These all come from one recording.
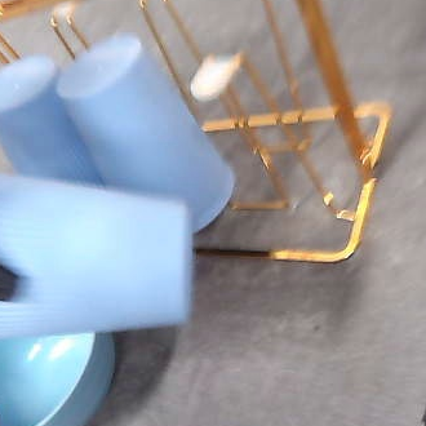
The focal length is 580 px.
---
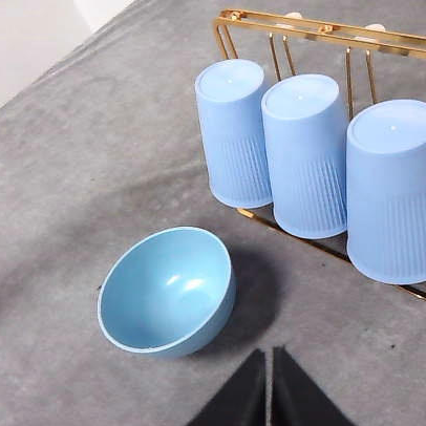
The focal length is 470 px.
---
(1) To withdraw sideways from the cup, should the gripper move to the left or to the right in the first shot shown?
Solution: right
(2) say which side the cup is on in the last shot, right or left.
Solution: right
